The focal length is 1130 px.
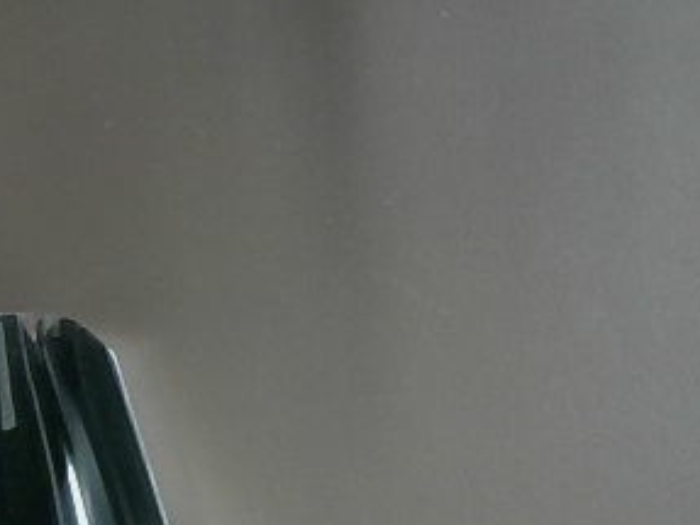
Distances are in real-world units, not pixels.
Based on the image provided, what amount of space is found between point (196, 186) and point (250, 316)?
0.126 feet

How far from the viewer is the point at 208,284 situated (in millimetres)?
311

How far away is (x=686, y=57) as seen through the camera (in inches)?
12.51

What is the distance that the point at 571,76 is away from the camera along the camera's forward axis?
31.6 centimetres

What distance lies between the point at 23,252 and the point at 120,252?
2.7cm

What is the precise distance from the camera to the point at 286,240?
1.023 ft

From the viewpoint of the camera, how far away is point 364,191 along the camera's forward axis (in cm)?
31.3

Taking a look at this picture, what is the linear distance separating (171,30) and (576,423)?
6.10 inches

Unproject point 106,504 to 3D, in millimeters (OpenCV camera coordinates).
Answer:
(-63, 62, 285)

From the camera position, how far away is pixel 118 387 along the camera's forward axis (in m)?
0.291

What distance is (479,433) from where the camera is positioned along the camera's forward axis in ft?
1.023

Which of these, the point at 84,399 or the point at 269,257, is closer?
the point at 84,399

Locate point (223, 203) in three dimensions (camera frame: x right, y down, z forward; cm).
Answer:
(-3.5, -1.6, 31.2)

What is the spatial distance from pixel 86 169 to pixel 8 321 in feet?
0.154

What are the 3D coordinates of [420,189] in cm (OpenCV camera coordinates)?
(1.9, -2.0, 31.4)

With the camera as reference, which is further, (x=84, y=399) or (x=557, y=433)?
(x=557, y=433)

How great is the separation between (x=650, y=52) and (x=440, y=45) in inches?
2.25

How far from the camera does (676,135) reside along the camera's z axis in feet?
1.040

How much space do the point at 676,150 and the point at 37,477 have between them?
0.633ft

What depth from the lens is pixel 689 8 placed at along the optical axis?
318mm
